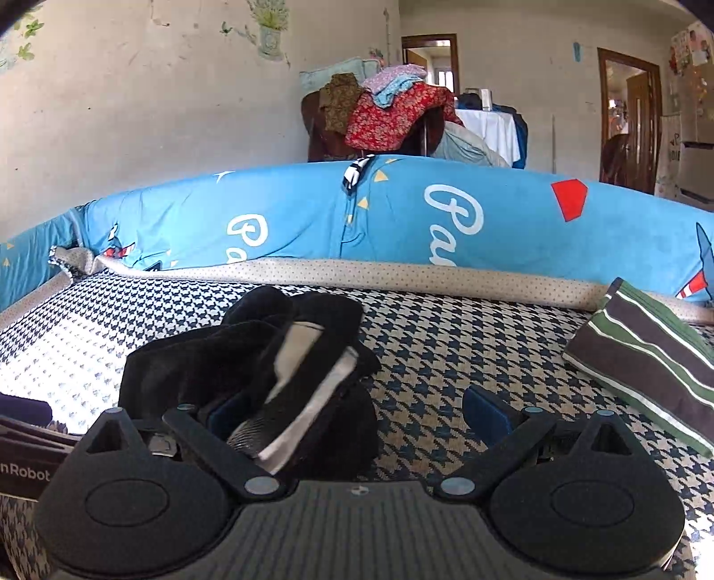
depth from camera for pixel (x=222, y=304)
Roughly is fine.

About 0.44 m

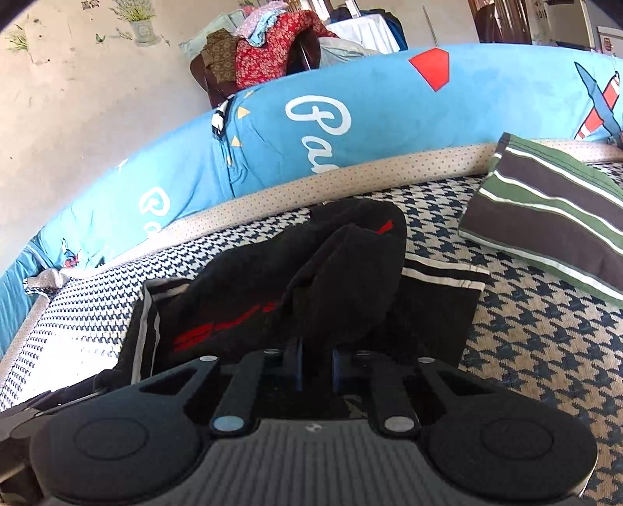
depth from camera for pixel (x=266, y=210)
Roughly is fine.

About 0.39 m

